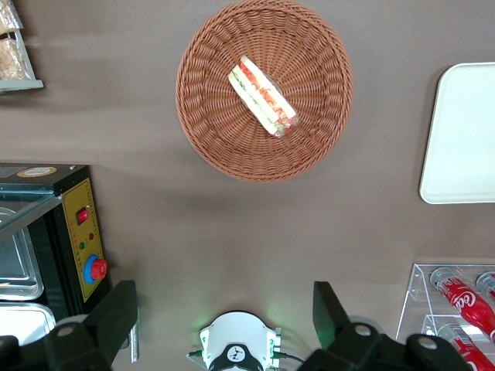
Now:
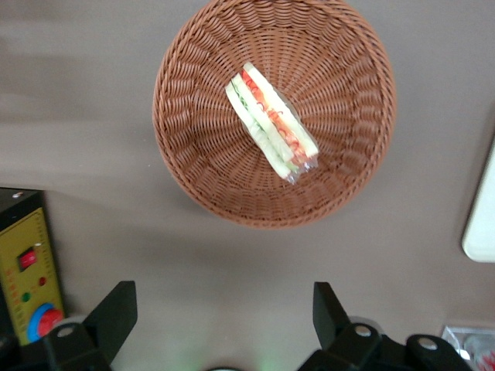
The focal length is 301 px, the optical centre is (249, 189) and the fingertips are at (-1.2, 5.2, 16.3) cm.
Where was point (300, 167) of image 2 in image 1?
[283, 125]
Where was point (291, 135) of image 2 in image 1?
[277, 104]
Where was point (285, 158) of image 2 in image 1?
[273, 121]
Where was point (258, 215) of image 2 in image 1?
[257, 172]
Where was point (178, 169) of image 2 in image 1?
[195, 138]
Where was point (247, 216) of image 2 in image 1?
[248, 173]
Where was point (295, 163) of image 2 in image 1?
[280, 123]
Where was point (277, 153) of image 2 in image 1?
[267, 117]
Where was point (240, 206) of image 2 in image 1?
[243, 166]
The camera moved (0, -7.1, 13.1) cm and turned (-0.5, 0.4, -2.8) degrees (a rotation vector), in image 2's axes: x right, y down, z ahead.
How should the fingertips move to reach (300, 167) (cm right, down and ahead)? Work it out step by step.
Same point in image 1: (283, 125)
Lens distortion: small
With the camera's turn undone = (283, 125) rotated by (0.5, -0.4, 2.8) degrees = (284, 124)
Parallax in y = 124 - 167 = -43 px
Pixels from centre = 124 - 189 = -65 px
Depth = (focal length × move down - pixels from centre × move ahead) / parallax = (301 × (-7.1) - (-65) × 13.1) / (-43) = (-2137.1 - (-851.5)) / (-43) = -1285.6 / (-43) = 29.9 cm
Right of the camera = (x - centre x) × depth / focal length = (300 - 249) × 29.9 / 301 = 5.1 cm
Down from the camera = (y - centre y) × depth / focal length = (167 - 189) × 29.9 / 301 = -2.2 cm
From the fingertips = (right, down, depth) - fingertips = (5.1, -2.2, 29.9) - (-1.2, 5.2, 16.3) = (6.3, -7.4, 13.6) cm
Would the fingertips close on that exact spot? no
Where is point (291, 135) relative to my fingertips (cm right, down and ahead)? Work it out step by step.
Same point in image 1: (277, 104)
Lens distortion: small
With the camera's turn undone = (277, 104) rotated by (0.5, -0.4, 2.8) degrees = (279, 103)
Parallax in y = 103 - 135 = -32 px
Pixels from centre = 103 - 189 = -86 px
Depth = (focal length × move down - pixels from centre × move ahead) / parallax = (301 × (-7.1) - (-86) × 13.1) / (-32) = (-2137.1 - (-1126.6)) / (-32) = -1010.5 / (-32) = 31.6 cm
Right of the camera = (x - centre x) × depth / focal length = (291 - 249) × 31.6 / 301 = 4.4 cm
Down from the camera = (y - centre y) × depth / focal length = (135 - 189) × 31.6 / 301 = -5.7 cm
From the fingertips = (right, down, depth) - fingertips = (4.4, -5.7, 31.6) - (-1.2, 5.2, 16.3) = (5.6, -10.9, 15.3) cm
Would the fingertips close on that exact spot? no
